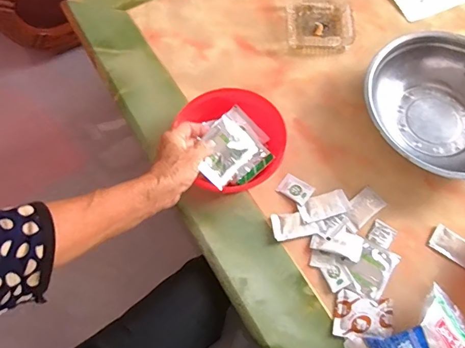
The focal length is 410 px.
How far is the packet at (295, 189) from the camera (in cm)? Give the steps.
Endpoints: (281, 180), (309, 198)
Actual span ≈ 5.1 cm
Span in pixels = √((309 − 281)² + (198 − 180)²) = 33 px
Depth = focal length × actual span ÷ span in pixels = 410 × 5.1 ÷ 33 = 63.4 cm
